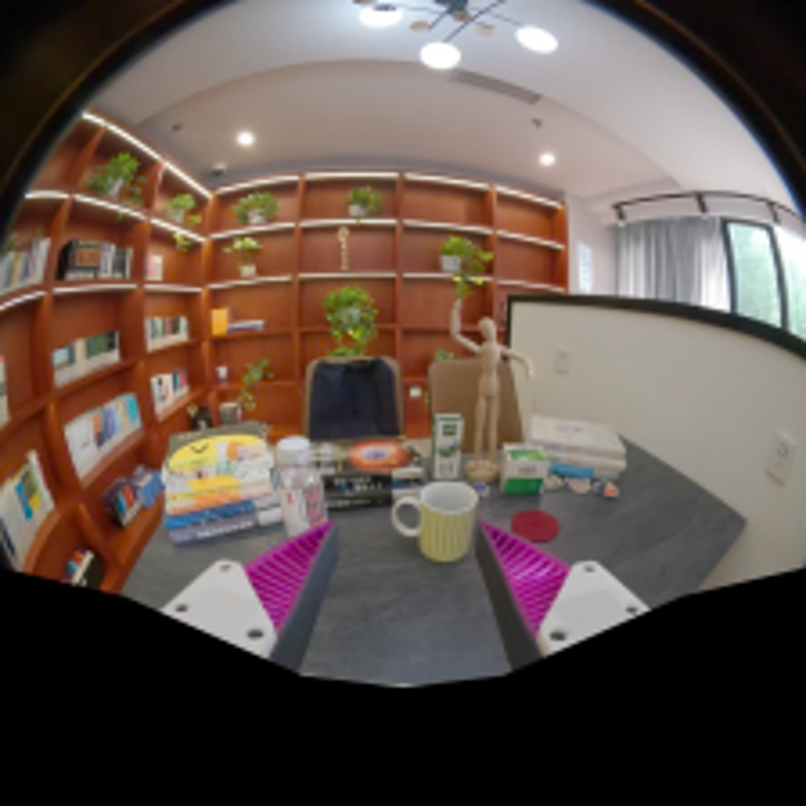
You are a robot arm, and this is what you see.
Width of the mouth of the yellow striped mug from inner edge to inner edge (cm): 7.1
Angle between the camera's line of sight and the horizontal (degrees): 17
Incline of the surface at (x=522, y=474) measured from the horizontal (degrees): 90
